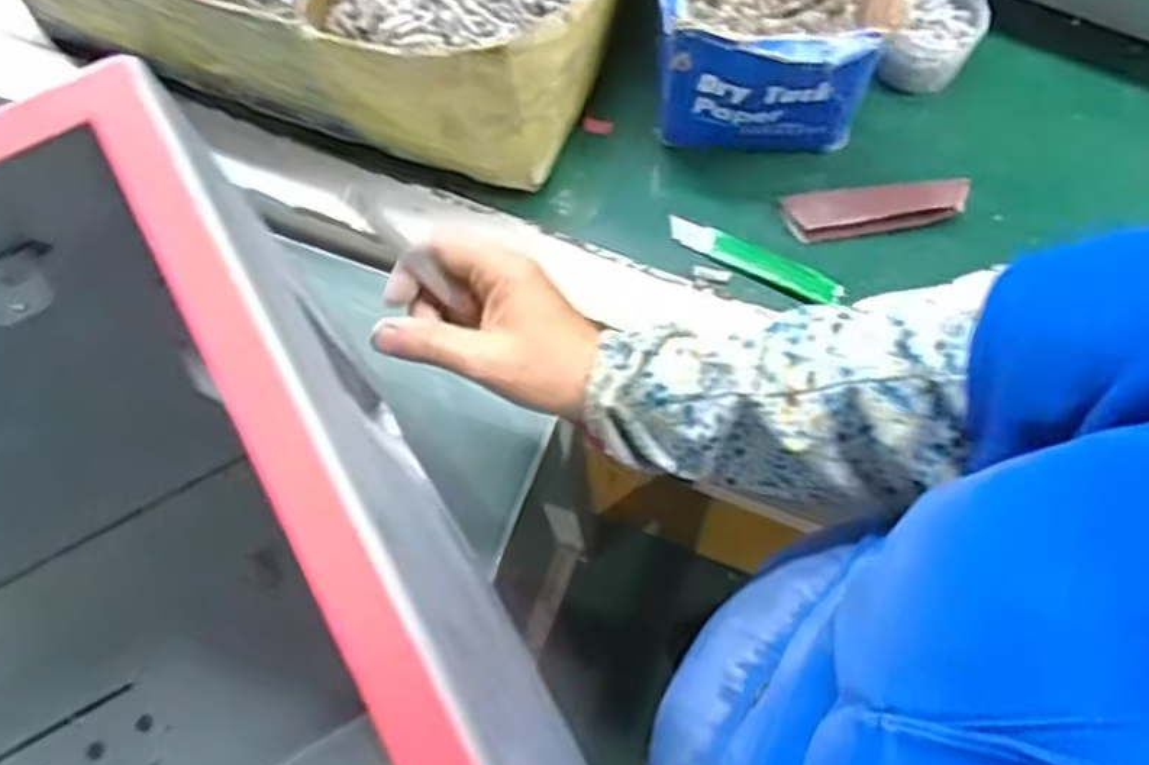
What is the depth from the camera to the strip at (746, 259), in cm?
59.2
